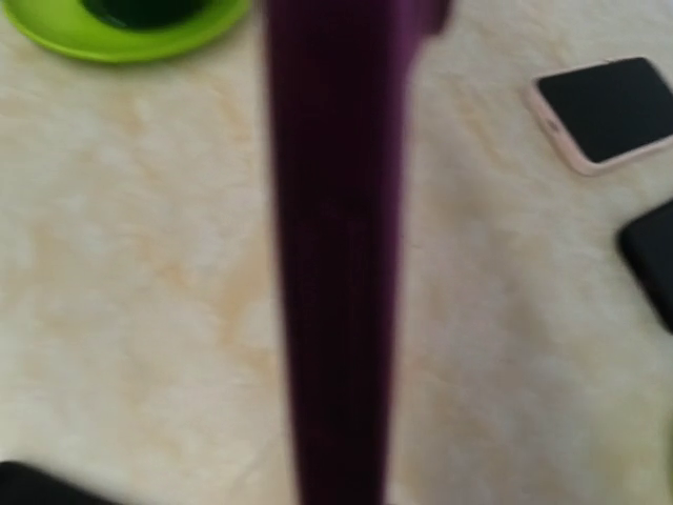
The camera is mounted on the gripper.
When you look at this photo, can you tell me which of the two, the surface at (x=147, y=356) or the surface at (x=130, y=102), is positioned farther away from the camera that took it?
the surface at (x=130, y=102)
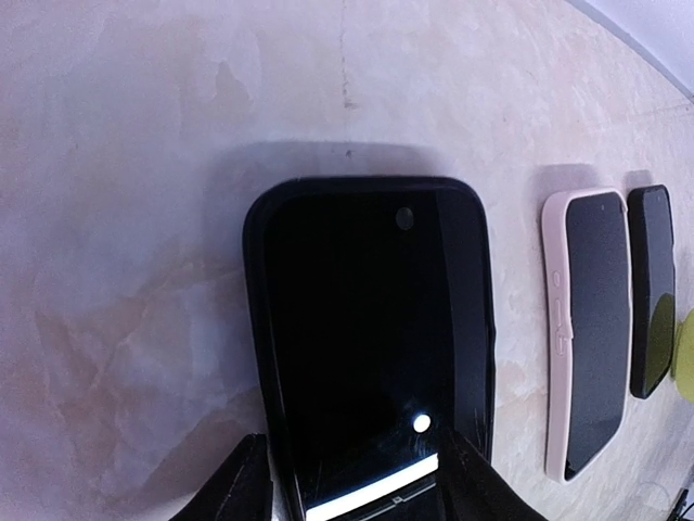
When you look at this photo, can you tell me which of the two, the surface at (x=442, y=110) or the surface at (x=146, y=402), is positioned farther away from the camera that took it?
the surface at (x=442, y=110)
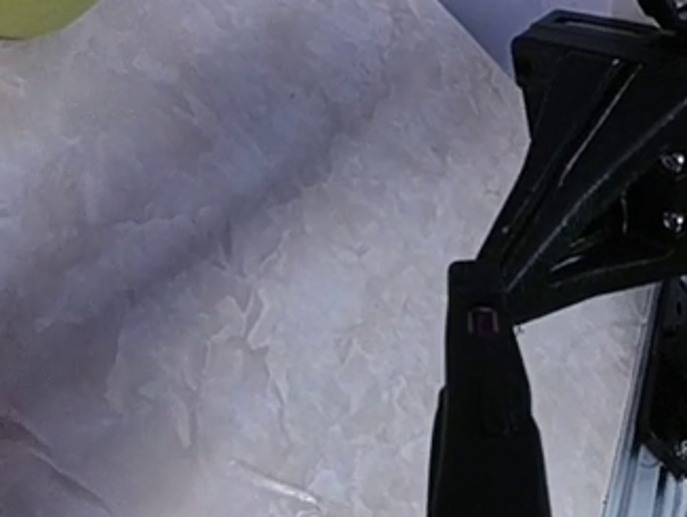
When you look at this photo, can you tell me which of the two, the surface at (x=369, y=391) or the surface at (x=641, y=7), is positioned farther away from the camera that took it?
the surface at (x=369, y=391)
